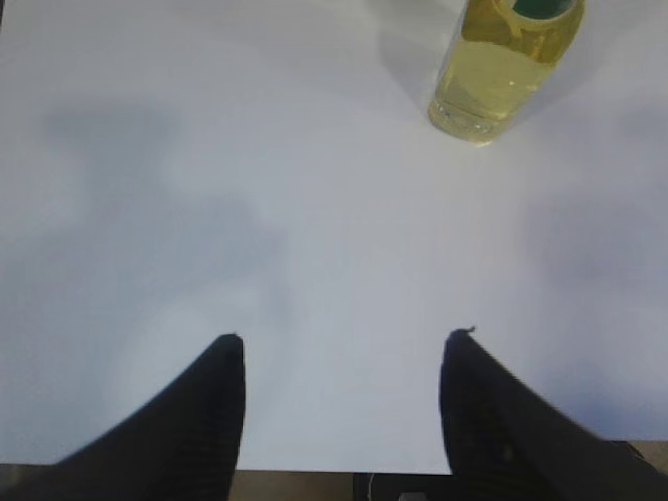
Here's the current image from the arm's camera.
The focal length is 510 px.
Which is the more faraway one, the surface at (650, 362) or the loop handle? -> no loop handle visible
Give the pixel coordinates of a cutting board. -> not visible
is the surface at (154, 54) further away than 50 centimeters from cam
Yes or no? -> no
